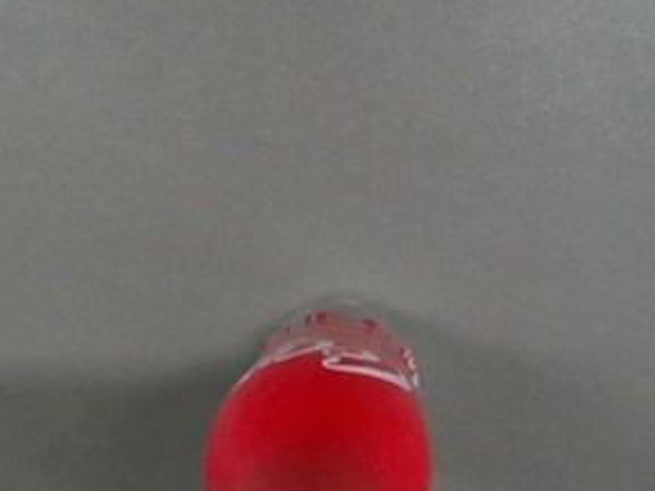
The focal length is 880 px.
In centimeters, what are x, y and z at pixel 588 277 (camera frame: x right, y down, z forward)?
(8.9, 1.1, 29.6)

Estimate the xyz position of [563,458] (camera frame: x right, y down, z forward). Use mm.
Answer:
(82, 74, 299)

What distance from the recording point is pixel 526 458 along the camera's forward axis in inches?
11.77

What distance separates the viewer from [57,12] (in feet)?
0.98

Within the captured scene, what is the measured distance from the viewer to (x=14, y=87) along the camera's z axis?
11.85 inches

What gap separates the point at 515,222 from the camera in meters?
0.30

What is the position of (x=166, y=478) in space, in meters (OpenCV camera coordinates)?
(-0.056, 0.082, 0.304)

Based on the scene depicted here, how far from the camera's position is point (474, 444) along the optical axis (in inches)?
11.79

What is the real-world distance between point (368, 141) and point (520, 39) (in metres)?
0.06

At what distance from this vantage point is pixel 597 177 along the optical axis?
0.29 metres

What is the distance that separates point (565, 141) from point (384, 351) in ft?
0.36

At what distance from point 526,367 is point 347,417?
145 mm

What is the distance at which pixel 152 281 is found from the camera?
30.2 centimetres

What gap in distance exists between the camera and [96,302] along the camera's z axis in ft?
0.99

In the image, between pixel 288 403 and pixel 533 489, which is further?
pixel 533 489

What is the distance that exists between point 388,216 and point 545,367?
0.07 metres

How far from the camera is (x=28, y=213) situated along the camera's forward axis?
0.992 feet

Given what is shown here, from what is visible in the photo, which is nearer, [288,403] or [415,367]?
[288,403]

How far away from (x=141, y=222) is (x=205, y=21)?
72mm

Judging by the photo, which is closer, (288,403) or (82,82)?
(288,403)

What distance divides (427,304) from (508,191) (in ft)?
0.15
